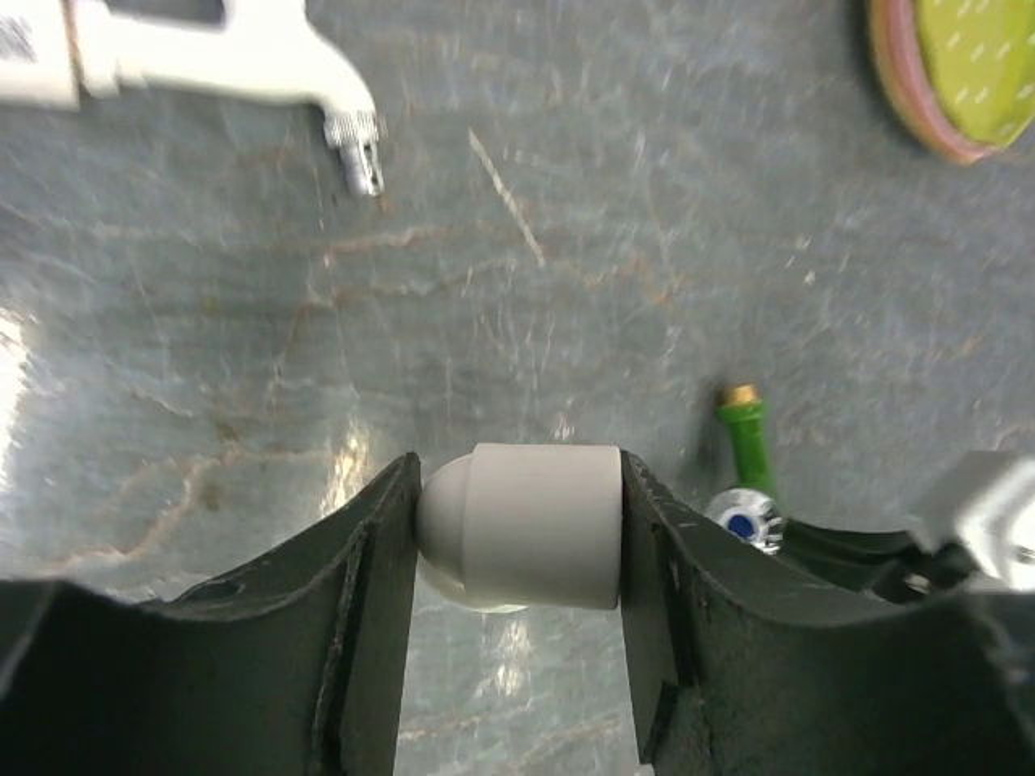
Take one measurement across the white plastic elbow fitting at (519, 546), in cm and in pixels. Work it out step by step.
Physical size ≈ 3.4 cm
Endpoints: (519, 445), (519, 607)
Apparent size = 607 - 445 = 162 px
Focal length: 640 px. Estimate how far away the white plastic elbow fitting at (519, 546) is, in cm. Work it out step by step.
Distance from the camera = focal length * physical size / apparent size = 640 * 3.4 / 162 = 13.4 cm
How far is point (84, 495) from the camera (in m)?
0.213
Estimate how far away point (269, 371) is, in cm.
24.2
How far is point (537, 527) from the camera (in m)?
0.127
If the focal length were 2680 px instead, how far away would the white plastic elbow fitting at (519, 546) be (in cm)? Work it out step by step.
Distance from the camera = focal length * physical size / apparent size = 2680 * 3.4 / 162 = 56.2 cm
